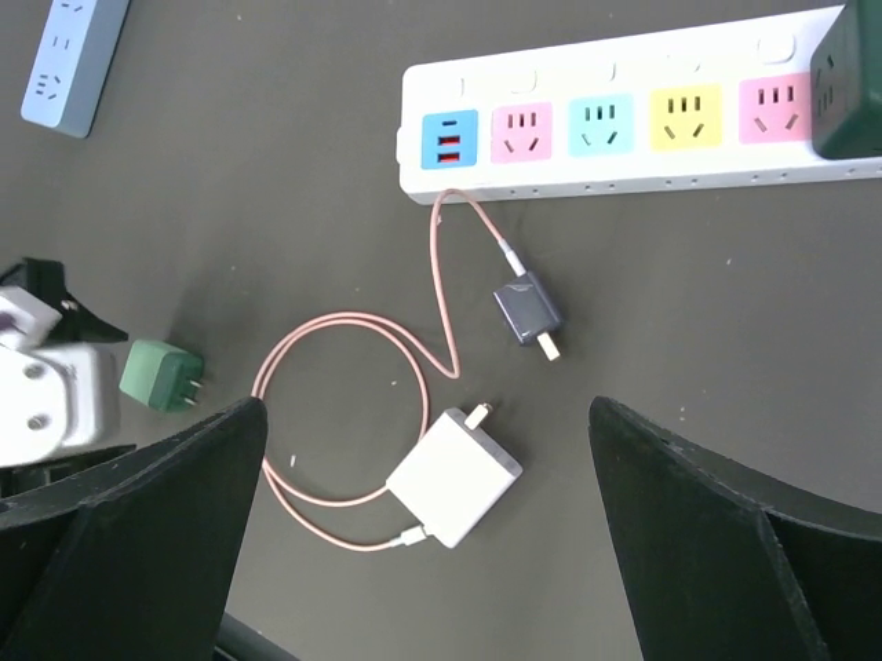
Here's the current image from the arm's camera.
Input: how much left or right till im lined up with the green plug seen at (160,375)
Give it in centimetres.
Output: 18.8 centimetres left to line up with the green plug seen at (160,375).
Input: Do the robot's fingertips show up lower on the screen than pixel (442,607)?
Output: No.
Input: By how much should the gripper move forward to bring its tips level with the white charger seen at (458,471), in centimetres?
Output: I'd say 5.3 centimetres.
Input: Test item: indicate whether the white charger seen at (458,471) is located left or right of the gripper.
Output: Easy: right.
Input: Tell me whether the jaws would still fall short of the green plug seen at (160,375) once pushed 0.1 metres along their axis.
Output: yes
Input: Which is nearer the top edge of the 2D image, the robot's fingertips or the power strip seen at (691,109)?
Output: The power strip seen at (691,109) is closer to the top edge than the robot's fingertips.
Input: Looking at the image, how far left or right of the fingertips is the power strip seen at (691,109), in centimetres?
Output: 13.2 centimetres right, approximately.
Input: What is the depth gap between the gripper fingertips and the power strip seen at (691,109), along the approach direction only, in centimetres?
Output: Still 18.3 centimetres.
